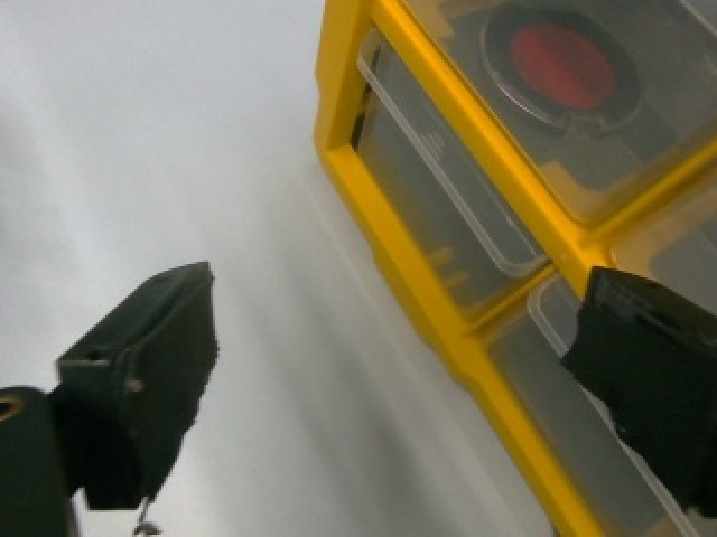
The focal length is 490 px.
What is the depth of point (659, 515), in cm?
16.6
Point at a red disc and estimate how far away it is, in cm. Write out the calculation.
Position in the image: (561, 59)
Opposite edges: (536, 90), (588, 38)
Size in pixels = sqrt((588 - 536)^2 + (90 - 38)^2) = 74 px
Physical size: about 2.0 cm
Depth = focal length * physical size / size in pixels = 490 * 2.0 / 74 = 13.2 cm
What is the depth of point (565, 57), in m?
0.132
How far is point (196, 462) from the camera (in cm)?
21.4
